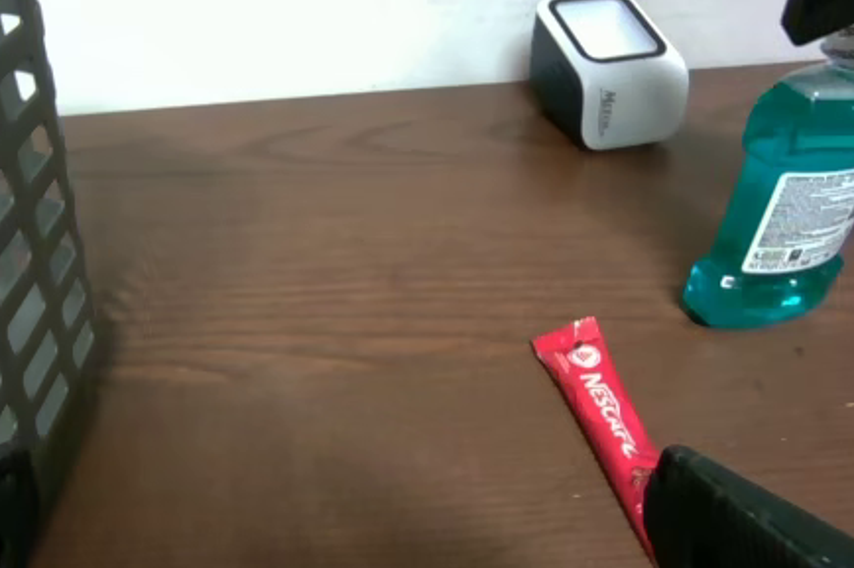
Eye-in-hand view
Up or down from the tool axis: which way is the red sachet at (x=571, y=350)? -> down
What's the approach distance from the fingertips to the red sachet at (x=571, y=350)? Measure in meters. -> ~0.190 m
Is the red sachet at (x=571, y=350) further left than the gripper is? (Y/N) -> N
